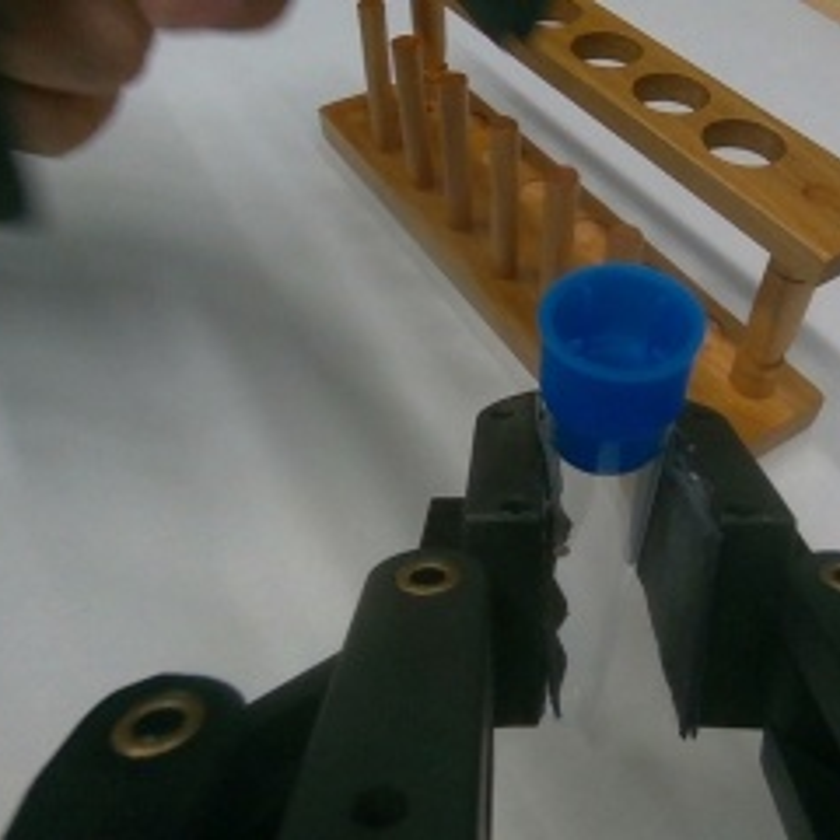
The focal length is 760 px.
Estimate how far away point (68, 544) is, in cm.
21.8
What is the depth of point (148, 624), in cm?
20.4
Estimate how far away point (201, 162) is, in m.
0.337
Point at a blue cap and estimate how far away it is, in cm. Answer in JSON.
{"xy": [621, 316], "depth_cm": 6.8}
